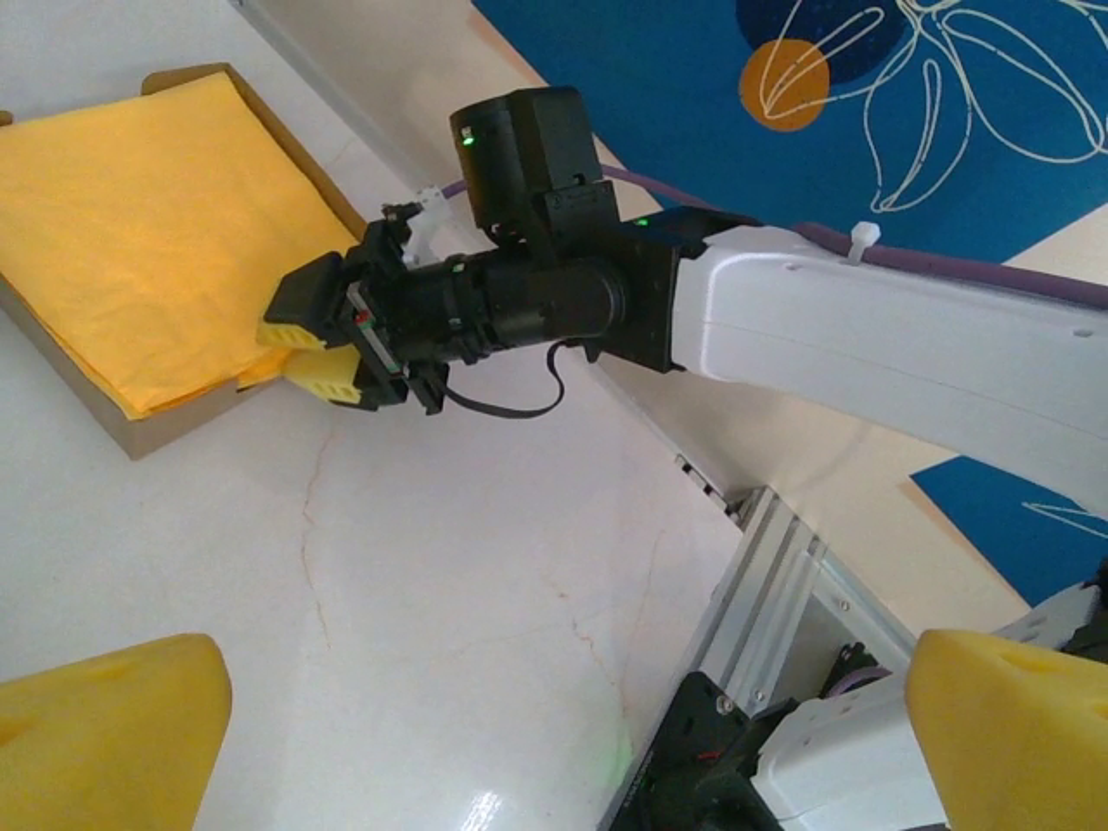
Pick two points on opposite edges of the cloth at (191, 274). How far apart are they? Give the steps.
Actual span: about 20.5 cm
Edge pixels: (66, 115), (272, 376)
Span in the image = sqrt((272 - 66)^2 + (376 - 115)^2) = 333 px
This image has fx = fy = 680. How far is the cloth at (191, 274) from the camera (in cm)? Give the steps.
Depth = focal length * actual span / span in the image = 680 * 20.5 / 333 = 41.9 cm
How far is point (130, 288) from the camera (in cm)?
40.3
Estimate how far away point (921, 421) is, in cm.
23.5
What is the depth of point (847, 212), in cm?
49.1
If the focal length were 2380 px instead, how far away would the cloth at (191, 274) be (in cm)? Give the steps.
Depth = focal length * actual span / span in the image = 2380 * 20.5 / 333 = 146.5 cm
